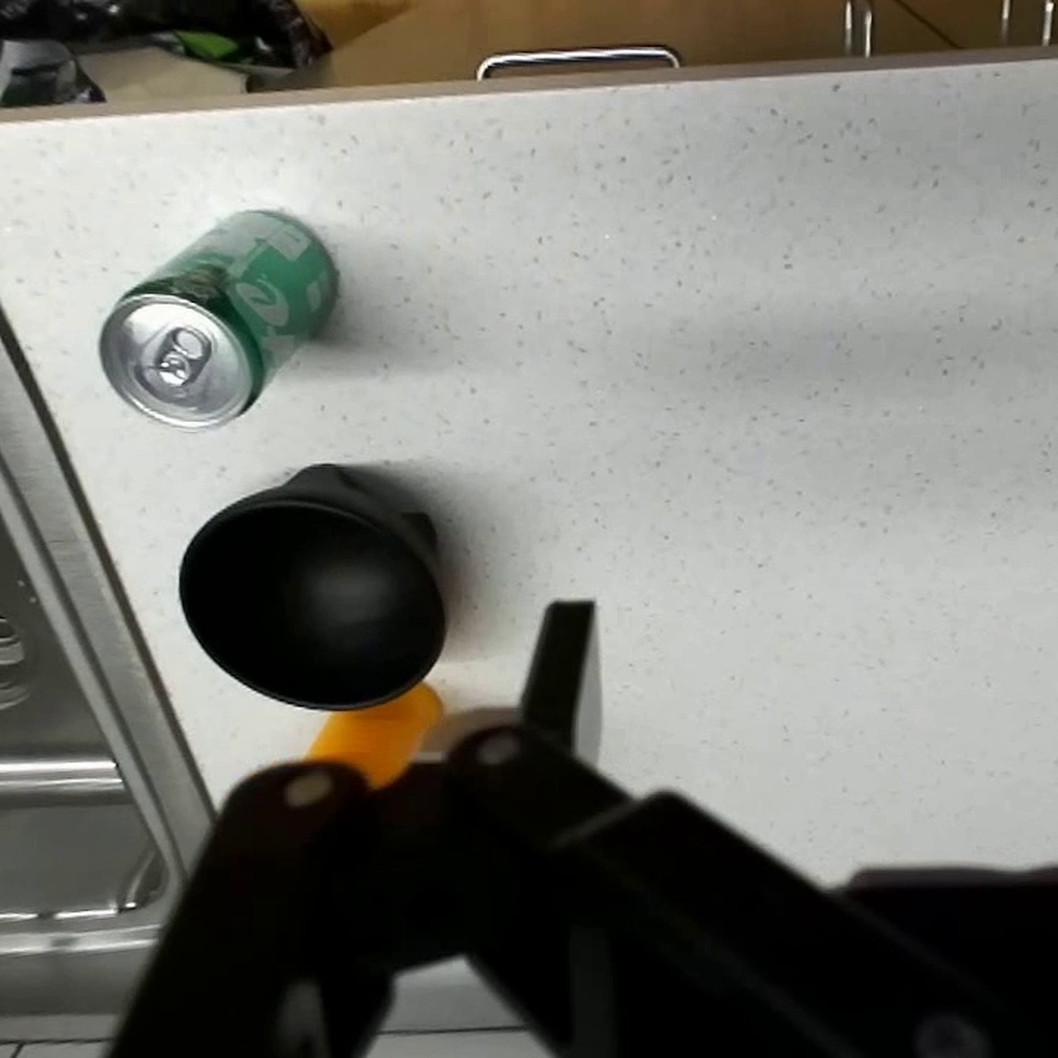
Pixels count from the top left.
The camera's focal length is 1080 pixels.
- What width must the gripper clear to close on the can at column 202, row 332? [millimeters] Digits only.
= 55
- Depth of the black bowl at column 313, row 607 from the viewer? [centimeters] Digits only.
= 56.9
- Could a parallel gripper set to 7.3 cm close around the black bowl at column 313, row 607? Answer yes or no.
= No
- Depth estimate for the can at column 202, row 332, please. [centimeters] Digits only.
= 38.8
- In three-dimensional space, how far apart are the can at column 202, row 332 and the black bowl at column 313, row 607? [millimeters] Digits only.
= 213
